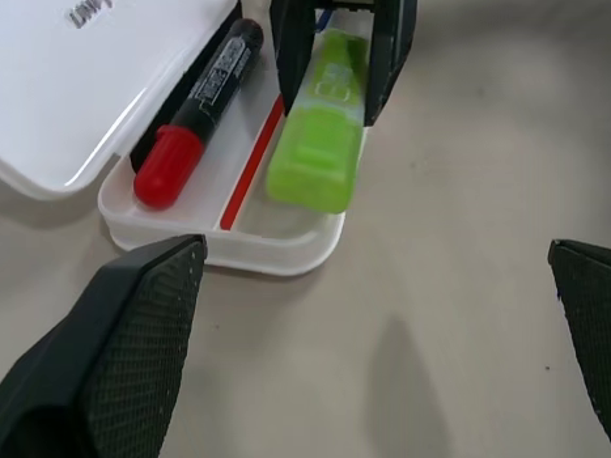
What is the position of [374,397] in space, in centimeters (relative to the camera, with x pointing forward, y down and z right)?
(16.3, 5.4, 2.2)

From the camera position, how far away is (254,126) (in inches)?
9.74

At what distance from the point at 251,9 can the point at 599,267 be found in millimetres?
271

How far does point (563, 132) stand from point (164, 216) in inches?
7.17

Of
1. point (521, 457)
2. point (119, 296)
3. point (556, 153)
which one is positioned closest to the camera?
point (119, 296)

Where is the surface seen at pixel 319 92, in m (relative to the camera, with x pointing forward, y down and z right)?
(0.176, -0.047, 0.005)

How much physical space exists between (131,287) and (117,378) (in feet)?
0.042

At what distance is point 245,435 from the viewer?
0.161m

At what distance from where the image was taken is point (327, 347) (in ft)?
0.574

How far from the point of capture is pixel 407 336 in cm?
17.4

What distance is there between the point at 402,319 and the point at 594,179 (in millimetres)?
108

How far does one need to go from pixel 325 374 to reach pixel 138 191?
106 mm

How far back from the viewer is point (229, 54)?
0.835 feet

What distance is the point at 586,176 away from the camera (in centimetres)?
21.0

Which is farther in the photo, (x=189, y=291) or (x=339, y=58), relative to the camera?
(x=339, y=58)

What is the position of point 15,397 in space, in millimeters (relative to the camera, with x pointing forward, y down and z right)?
(59, 19, -32)

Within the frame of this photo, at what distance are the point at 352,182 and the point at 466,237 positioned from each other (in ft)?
0.197

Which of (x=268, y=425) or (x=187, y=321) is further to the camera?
(x=268, y=425)

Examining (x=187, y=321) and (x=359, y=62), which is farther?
(x=359, y=62)

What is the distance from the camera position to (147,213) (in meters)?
0.218

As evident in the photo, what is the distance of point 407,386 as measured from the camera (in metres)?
0.164

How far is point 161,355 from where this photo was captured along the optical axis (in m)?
0.080

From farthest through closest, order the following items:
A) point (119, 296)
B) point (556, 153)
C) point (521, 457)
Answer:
point (556, 153) > point (521, 457) > point (119, 296)
